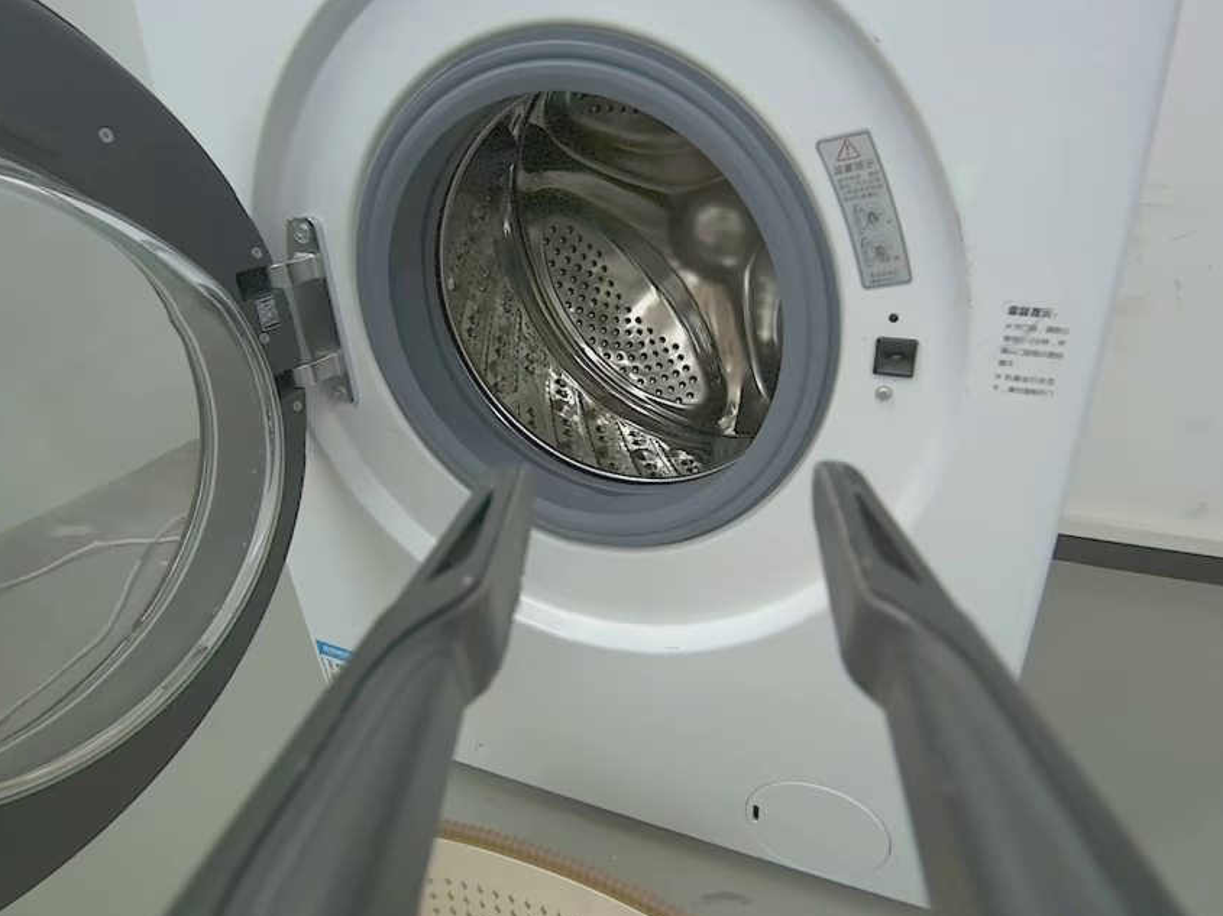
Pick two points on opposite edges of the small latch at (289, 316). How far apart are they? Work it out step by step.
Physical span ≈ 5.4 cm
Edges: (254, 324), (332, 307)
Apparent span = sqrt((332 - 254)^2 + (324 - 307)^2) = 80 px
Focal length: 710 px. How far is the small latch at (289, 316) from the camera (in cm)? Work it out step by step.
Distance from the camera = focal length * physical span / apparent span = 710 * 5.4 / 80 = 47.9 cm
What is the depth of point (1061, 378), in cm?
35.6
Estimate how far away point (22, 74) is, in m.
0.36
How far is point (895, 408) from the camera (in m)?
0.41
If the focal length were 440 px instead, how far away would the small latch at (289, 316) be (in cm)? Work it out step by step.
Distance from the camera = focal length * physical span / apparent span = 440 * 5.4 / 80 = 29.7 cm
